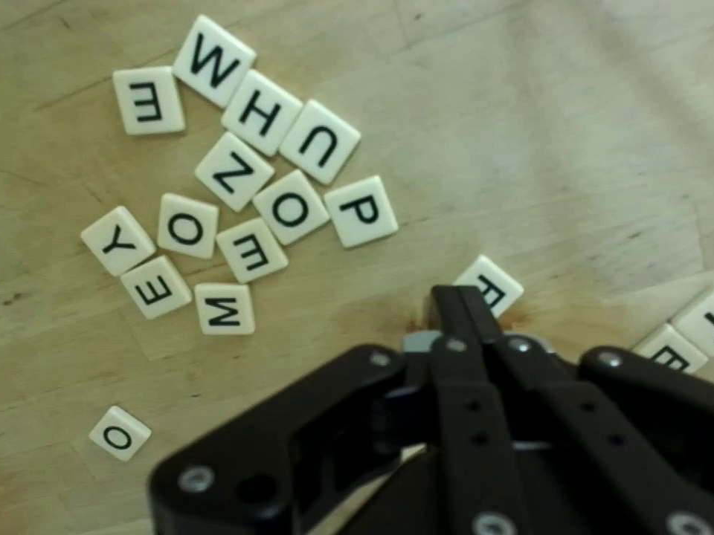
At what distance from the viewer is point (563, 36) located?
0.150 m

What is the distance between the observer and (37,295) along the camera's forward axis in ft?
0.647

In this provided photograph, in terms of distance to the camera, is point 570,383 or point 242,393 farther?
point 242,393

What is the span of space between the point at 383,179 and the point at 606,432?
0.101m

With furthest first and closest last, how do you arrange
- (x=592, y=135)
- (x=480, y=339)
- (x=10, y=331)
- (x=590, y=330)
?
(x=10, y=331), (x=590, y=330), (x=592, y=135), (x=480, y=339)

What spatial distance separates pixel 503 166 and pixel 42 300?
16.7 centimetres

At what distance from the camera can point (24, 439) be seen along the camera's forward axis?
0.736ft

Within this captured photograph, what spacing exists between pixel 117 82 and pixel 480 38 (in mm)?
106

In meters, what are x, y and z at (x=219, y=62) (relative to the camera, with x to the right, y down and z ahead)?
(-0.040, -0.059, 0.157)

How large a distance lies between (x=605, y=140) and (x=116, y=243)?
6.16 inches

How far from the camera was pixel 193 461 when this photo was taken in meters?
0.089

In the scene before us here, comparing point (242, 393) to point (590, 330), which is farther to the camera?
point (242, 393)

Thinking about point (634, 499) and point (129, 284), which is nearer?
point (634, 499)

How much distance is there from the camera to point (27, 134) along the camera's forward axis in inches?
6.88

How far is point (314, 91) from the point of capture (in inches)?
6.36

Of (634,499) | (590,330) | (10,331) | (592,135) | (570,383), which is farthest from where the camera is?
(10,331)

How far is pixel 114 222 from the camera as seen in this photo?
7.05 inches

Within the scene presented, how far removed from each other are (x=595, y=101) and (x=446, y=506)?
12.7 centimetres

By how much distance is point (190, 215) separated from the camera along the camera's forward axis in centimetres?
17.5

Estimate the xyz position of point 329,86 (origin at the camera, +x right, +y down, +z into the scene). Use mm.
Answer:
(-8, -53, 160)

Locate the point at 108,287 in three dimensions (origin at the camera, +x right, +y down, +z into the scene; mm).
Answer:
(-88, 7, 193)

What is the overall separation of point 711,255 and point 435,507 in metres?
0.136

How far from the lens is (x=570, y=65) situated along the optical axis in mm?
152
